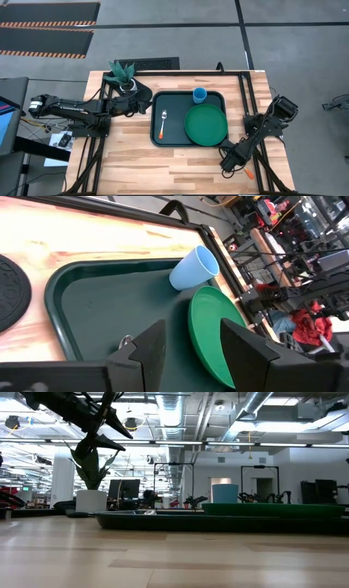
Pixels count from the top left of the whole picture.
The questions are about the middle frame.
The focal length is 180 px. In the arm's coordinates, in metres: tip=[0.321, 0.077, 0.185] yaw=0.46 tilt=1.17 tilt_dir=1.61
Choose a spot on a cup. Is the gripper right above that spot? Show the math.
Cup: at (192, 269)
Where the gripper would land: (79, 377)
Offset right in the picture ~ 0.129 m
Offset up in the picture ~ 0.218 m
Picture right, in the arm's axes = (cos(yaw), sin(yaw)) = (cos(0.46), sin(0.46)) = (0.896, 0.444)
Picture up, in the arm's axes = (-sin(yaw), cos(yaw)) = (-0.444, 0.896)
Move = offset right * picture right + offset up * picture up = 0.129 * (0.896, 0.444) + 0.218 * (-0.444, 0.896) = (0.019, 0.253) m
Target = tip + move = (0.321, 0.077) + (0.019, 0.253) = (0.340, 0.330) m
Distance to move = sqrt(0.019**2 + 0.253**2) = 0.254 m
Lined up (within 0.02 m)? 0.254 >= 0.02, so no
